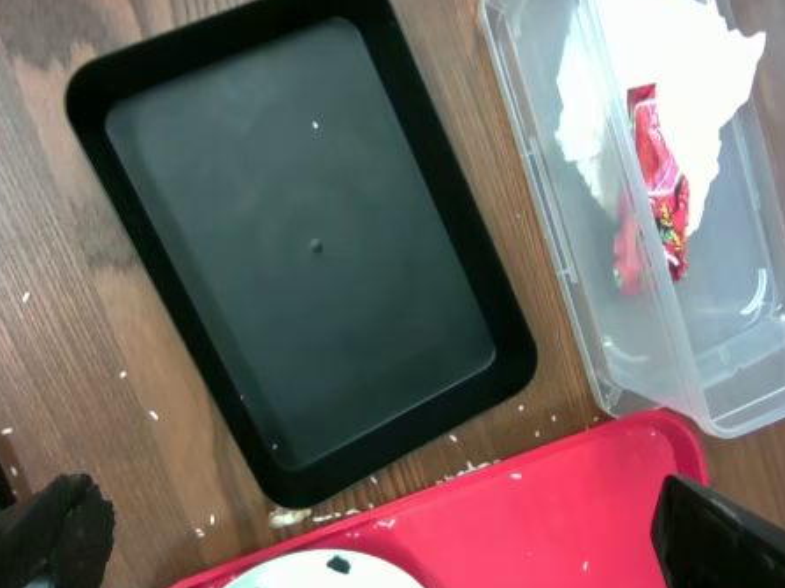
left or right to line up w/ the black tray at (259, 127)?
left

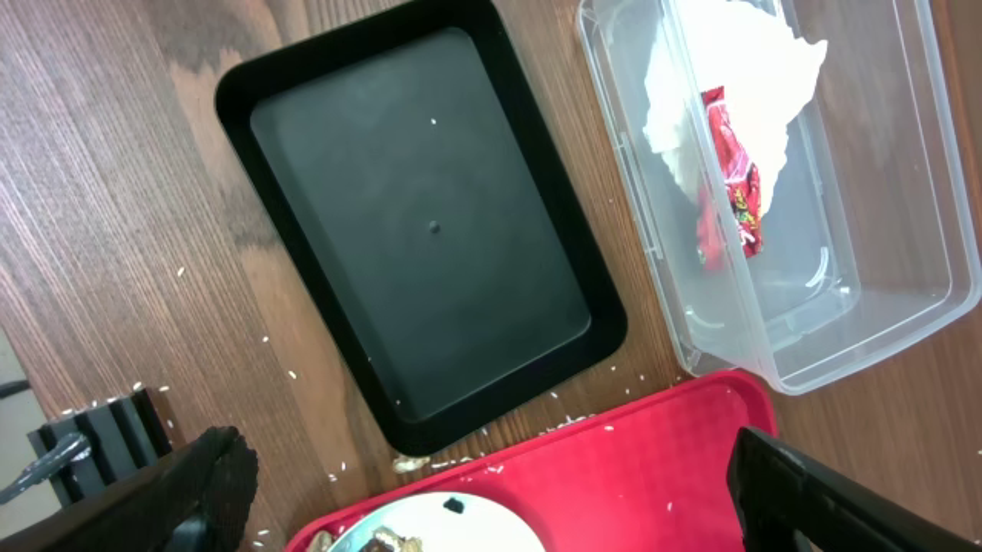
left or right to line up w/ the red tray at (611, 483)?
right

